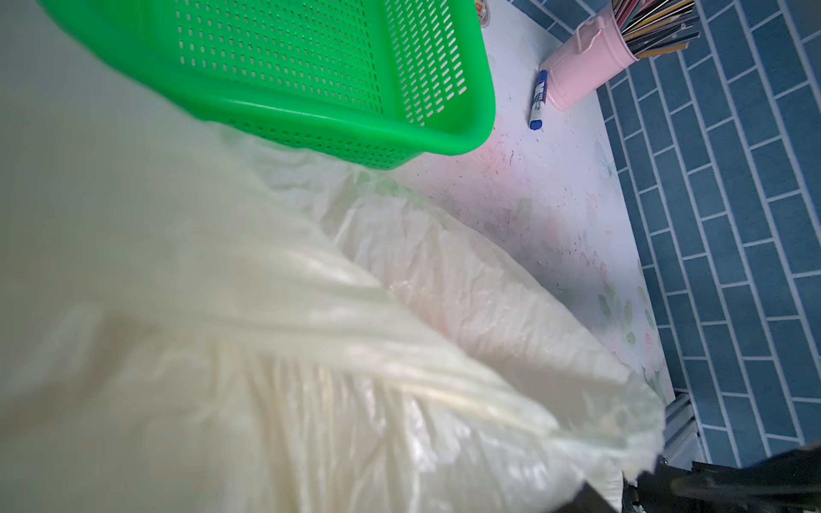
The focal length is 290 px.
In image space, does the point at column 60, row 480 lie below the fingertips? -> Yes.
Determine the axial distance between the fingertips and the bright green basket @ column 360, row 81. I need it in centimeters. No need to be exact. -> Looks like 29 cm.
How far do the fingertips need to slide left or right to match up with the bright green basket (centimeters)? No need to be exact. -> Close to 4 cm left.
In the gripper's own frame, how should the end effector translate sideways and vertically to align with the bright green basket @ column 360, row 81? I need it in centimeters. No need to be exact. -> It's 4 cm left and 13 cm up.
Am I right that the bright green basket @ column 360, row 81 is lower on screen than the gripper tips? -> No.
